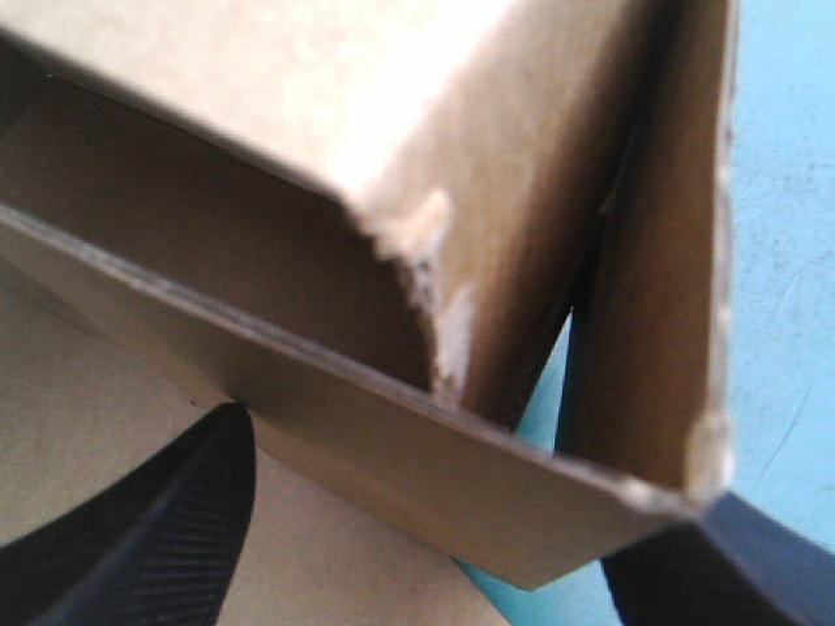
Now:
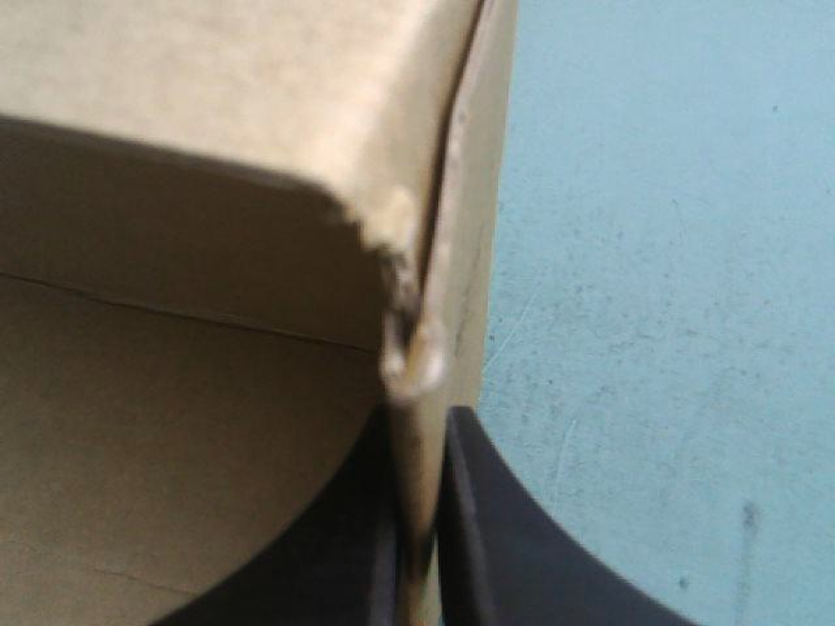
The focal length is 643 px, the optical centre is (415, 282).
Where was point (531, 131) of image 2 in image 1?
[772, 24]
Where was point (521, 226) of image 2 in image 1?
[756, 107]
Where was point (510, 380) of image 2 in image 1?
[736, 236]
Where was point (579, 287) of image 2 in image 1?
[812, 165]
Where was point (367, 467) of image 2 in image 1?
on the gripper
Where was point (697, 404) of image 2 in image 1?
out of view
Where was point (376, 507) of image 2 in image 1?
on the gripper
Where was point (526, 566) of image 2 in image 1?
on the gripper
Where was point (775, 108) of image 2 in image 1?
out of view
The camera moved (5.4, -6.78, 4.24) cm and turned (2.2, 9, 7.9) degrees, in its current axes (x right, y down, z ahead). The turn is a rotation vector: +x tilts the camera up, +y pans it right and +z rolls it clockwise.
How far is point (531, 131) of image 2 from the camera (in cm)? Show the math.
Same point in image 1: (772, 24)
Lens distortion: small
With the camera's turn undone = (772, 24) rotated by (-2.2, -9, -7.9) degrees = (613, 32)
Shift in y = 32 − 131 = -99 px
Pixels from centre = 32 − 282 = -250 px
Depth = (focal length × move down − pixels from centre × move ahead) ÷ shift = (643 × (-6.78) − (-250) × 4.24) ÷ (-99) = (-4359.54 − (-1060)) ÷ (-99) = -3299.54 ÷ (-99) = 33.3 cm
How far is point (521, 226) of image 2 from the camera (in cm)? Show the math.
Same point in image 1: (756, 107)
Lens distortion: small
With the camera's turn undone = (756, 107) rotated by (-2.2, -9, -7.9) degrees = (610, 108)
Shift in y = 108 − 226 = -118 px
Pixels from centre = 108 − 282 = -174 px
Depth = (focal length × move down − pixels from centre × move ahead) ÷ shift = (643 × (-6.78) − (-174) × 4.24) ÷ (-118) = (-4359.54 − (-737.76)) ÷ (-118) = -3621.78 ÷ (-118) = 30.7 cm
